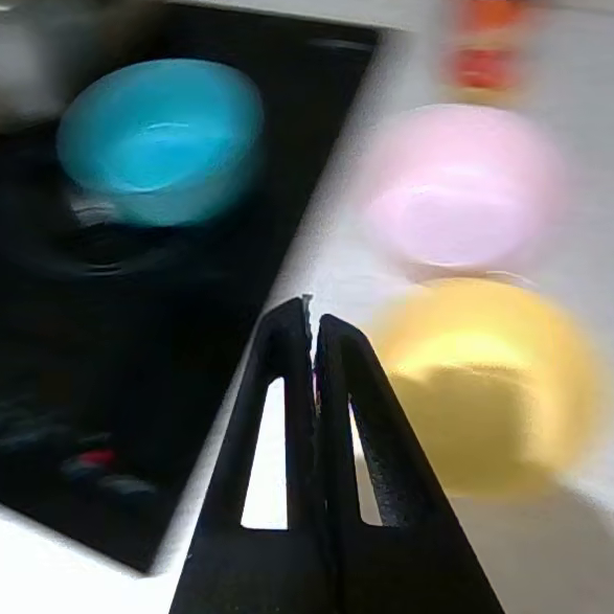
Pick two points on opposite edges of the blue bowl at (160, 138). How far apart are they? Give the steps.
Real size ≈ 11.6 cm
Edges: (160, 60), (160, 226)
Size in pixels = 226 − 60 = 166 px
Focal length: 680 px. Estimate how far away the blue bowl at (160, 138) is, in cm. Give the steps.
Depth = focal length × real size ÷ size in pixels = 680 × 11.6 ÷ 166 = 47.5 cm
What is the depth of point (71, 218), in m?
0.49
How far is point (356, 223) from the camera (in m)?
0.45
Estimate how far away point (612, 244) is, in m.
0.41
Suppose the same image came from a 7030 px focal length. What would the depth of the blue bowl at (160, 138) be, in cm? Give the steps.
Depth = focal length × real size ÷ size in pixels = 7030 × 11.6 ÷ 166 = 491.3 cm
